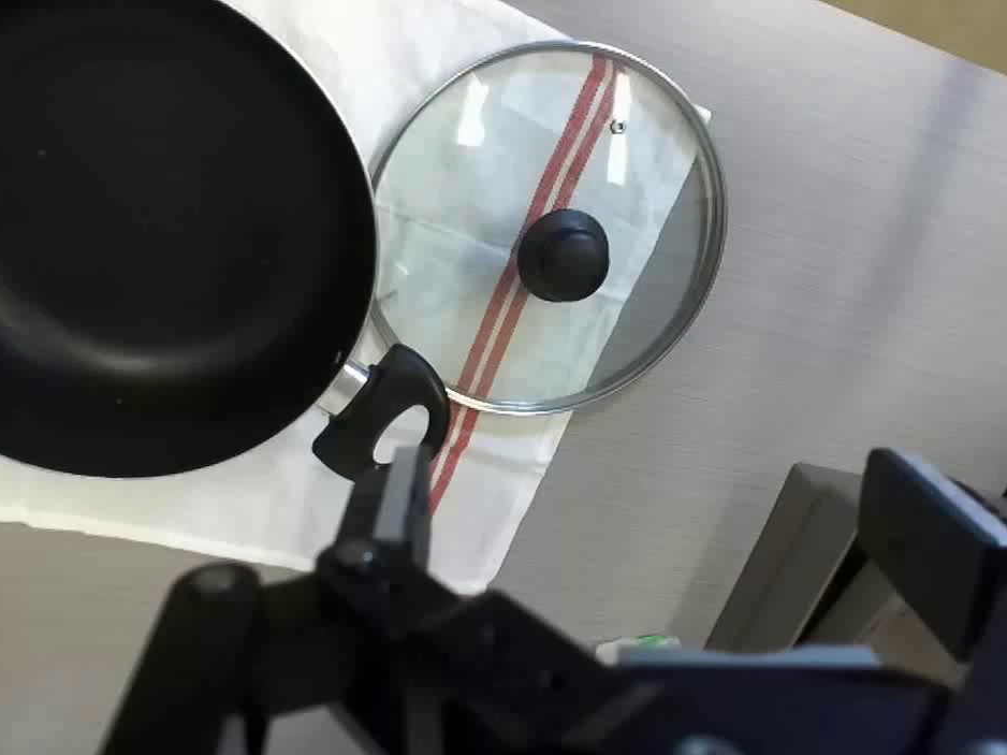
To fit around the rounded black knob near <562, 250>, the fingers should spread 5.7 cm.
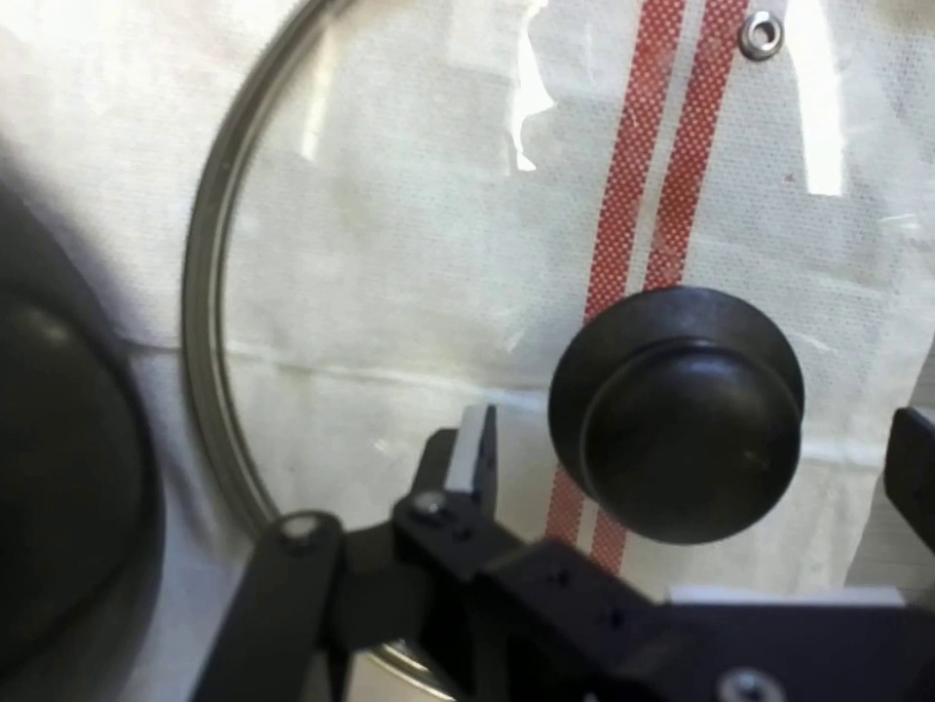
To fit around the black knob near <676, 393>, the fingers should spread 5.8 cm.
